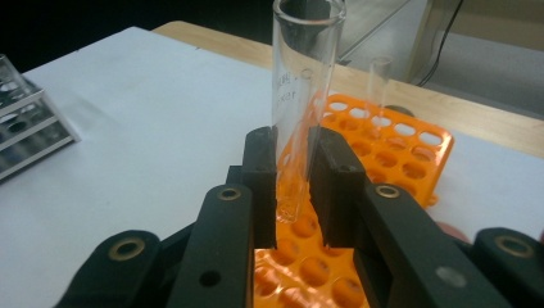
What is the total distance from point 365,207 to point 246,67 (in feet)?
1.31

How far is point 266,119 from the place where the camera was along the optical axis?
0.35m

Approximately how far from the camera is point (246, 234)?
60 mm

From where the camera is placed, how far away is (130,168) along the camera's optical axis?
304mm

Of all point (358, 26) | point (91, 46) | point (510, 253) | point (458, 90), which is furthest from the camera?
point (358, 26)

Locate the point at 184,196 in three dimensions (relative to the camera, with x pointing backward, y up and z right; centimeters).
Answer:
(-27.4, -4.1, -8.5)

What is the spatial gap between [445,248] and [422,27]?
1.56 metres

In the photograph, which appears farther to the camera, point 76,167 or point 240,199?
point 76,167

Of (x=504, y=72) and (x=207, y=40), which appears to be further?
(x=504, y=72)

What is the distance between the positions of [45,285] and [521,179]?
16.99 inches

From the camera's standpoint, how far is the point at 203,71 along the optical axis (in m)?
0.44

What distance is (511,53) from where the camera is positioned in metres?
1.64

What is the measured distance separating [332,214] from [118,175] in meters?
0.28

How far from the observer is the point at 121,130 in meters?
0.35

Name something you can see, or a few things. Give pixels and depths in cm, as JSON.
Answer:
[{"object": "test tube", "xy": [303, 96], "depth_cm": 6.2}]

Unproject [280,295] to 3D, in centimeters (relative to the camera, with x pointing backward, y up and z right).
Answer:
(-16.2, -8.2, 0.5)

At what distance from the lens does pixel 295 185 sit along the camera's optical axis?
9.1cm

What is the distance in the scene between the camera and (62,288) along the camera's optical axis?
8.64 inches
